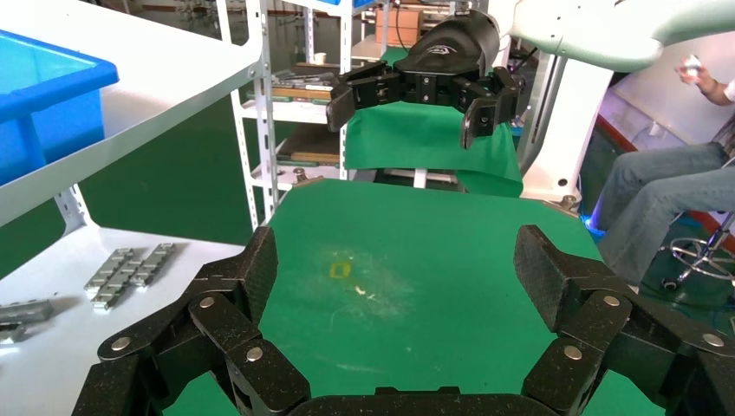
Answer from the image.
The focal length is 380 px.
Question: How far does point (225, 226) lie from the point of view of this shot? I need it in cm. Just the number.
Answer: 215.6

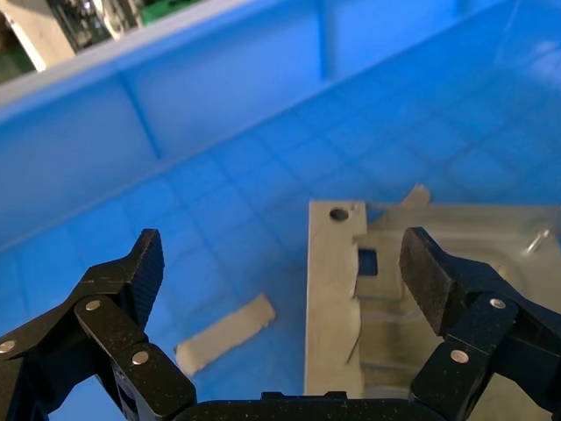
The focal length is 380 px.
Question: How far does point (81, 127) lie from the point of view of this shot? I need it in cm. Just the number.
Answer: 25.3

